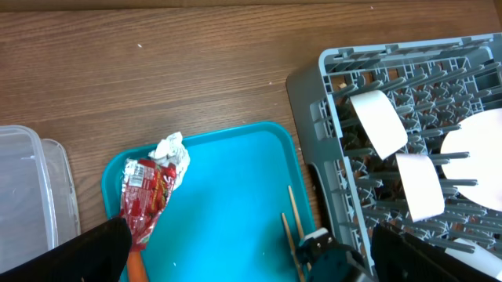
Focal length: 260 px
After a pan to centre the red snack wrapper that stops halfway, on which side of centre does the red snack wrapper remain, right or left? Left
If someone wants the gripper to back off from the red snack wrapper, which way, left or right, should they move it in the camera's view? Right
